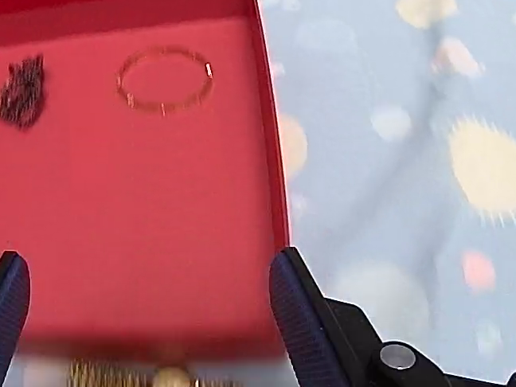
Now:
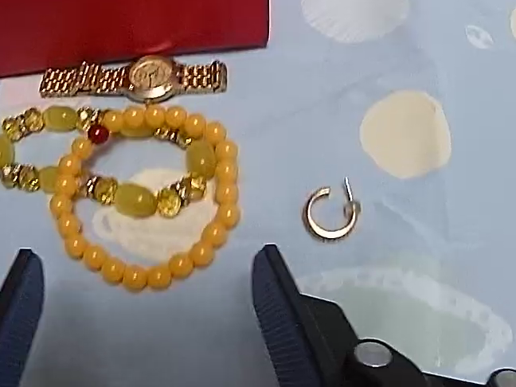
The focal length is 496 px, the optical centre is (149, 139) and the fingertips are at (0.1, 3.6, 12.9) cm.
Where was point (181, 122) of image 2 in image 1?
out of view
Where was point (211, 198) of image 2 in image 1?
out of view
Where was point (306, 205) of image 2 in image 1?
out of view
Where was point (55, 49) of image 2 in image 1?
[79, 344]
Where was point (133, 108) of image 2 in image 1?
out of view
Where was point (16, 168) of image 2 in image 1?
out of view
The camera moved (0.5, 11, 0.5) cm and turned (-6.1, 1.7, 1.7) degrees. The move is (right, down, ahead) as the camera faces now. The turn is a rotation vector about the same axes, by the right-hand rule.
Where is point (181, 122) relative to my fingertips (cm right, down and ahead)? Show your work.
In image 1: out of view, so can't triangulate
Estimated depth ≈ 17.0 cm
Right of the camera = (x - centre x) · depth / focal length = (181 - 149) · 17.0 / 496 = 1.1 cm
Down from the camera = (y - centre y) · depth / focal length = (122 - 139) · 17.0 / 496 = -0.6 cm
Offset = (right, down, depth) - fingertips = (1.1, -0.6, 17.0) - (0.1, 3.6, 12.9) = (1.0, -4.2, 4.1) cm
Between the fingers? no
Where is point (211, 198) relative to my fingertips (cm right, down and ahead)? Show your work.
In image 1: out of view, so can't triangulate
Estimated depth ≈ 16.1 cm
Right of the camera = (x - centre x) · depth / focal length = (211 - 149) · 16.1 / 496 = 2.0 cm
Down from the camera = (y - centre y) · depth / focal length = (198 - 139) · 16.1 / 496 = 1.9 cm
Offset = (right, down, depth) - fingertips = (2.0, 1.9, 16.1) - (0.1, 3.6, 12.9) = (1.9, -1.7, 3.2) cm
Between the fingers? no
